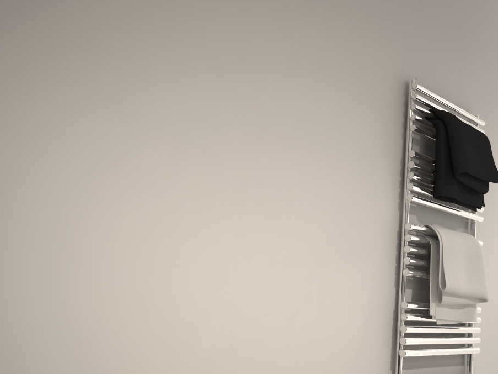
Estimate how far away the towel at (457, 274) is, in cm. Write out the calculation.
Endpoints: (454, 230), (457, 322)
Actual span: about 30.1 cm
Span in pixels = sqrt((457 - 454)^2 + (322 - 230)^2) = 92 px
Focal length: about 490 px
Depth = focal length * actual span / span in pixels = 490 * 30.1 / 92 = 160.3 cm
